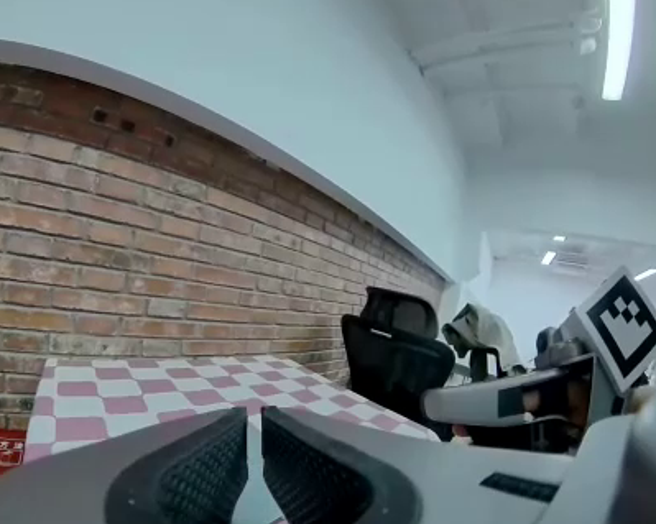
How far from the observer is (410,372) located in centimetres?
91.2

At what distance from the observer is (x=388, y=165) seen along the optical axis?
1.286m

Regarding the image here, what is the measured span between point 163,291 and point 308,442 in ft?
2.158

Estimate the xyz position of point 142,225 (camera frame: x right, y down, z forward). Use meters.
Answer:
(-0.462, -0.105, 0.512)

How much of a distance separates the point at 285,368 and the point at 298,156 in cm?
70.6

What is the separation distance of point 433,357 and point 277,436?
90.6cm

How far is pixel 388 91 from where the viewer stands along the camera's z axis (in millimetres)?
1293

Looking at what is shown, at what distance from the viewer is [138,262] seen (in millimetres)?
509

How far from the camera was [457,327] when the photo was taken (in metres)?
1.281

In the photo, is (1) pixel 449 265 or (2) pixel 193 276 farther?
(1) pixel 449 265

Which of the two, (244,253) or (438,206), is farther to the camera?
(438,206)

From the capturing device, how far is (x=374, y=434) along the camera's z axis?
0.260ft

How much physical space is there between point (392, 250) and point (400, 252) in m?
0.144

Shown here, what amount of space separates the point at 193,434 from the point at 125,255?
614 mm

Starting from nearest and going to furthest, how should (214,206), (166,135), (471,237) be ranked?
(166,135)
(214,206)
(471,237)

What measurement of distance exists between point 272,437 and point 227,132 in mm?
727

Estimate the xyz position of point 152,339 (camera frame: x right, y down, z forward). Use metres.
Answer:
(-0.470, 0.211, 0.539)

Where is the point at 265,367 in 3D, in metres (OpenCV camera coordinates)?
(-0.195, 0.352, 0.763)

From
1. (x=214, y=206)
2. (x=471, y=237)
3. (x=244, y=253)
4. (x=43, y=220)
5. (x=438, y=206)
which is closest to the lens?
(x=43, y=220)

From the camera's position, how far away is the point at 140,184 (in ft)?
1.644

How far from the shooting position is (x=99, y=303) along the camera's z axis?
42.7cm

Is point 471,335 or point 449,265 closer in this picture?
point 471,335

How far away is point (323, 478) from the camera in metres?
0.063
